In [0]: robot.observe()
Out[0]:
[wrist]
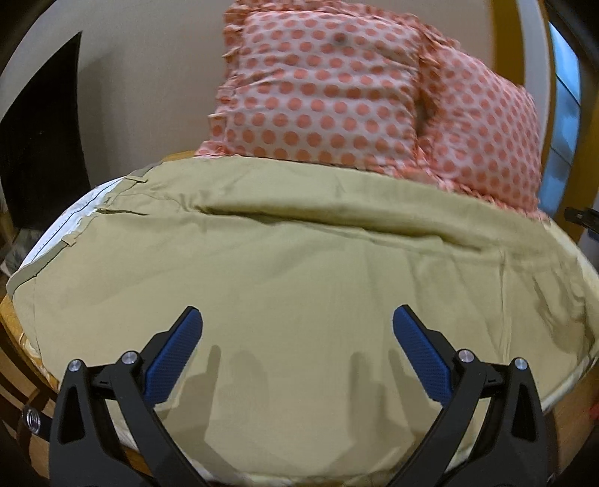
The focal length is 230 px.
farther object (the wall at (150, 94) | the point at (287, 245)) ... wall at (150, 94)
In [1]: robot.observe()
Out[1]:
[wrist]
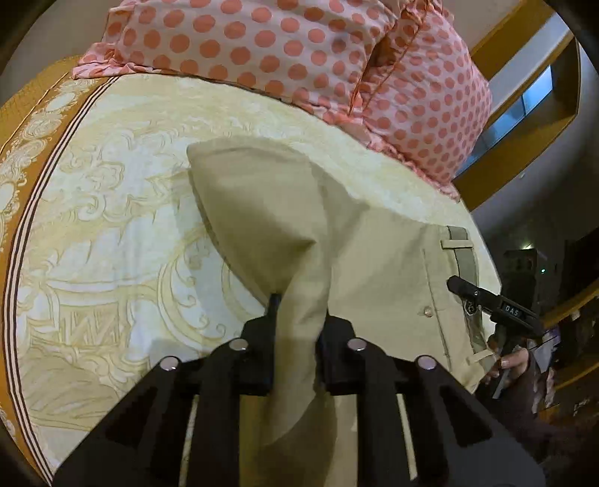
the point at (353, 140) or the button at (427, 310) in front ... button at (427, 310)
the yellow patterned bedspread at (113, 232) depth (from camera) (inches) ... 4.1
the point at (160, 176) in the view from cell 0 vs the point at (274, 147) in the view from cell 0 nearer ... point at (160, 176) in the view from cell 0
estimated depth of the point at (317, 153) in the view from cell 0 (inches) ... 16.3
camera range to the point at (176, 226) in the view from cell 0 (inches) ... 8.4
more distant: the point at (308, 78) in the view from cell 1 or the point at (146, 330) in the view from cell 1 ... point at (308, 78) in the view from cell 1
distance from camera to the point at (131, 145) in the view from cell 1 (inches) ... 5.4
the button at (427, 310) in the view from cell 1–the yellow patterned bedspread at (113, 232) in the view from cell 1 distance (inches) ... 9.9
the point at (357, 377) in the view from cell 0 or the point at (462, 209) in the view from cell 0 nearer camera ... point at (357, 377) in the view from cell 0
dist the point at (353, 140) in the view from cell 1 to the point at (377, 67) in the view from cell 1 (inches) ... 8.8
